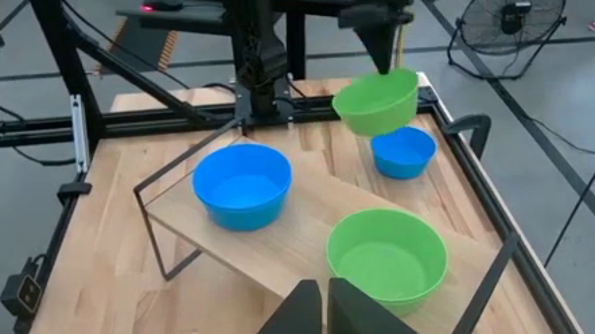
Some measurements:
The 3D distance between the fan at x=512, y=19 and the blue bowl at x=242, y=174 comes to 267.2 cm.
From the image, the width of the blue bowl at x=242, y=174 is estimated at 11.8 cm.
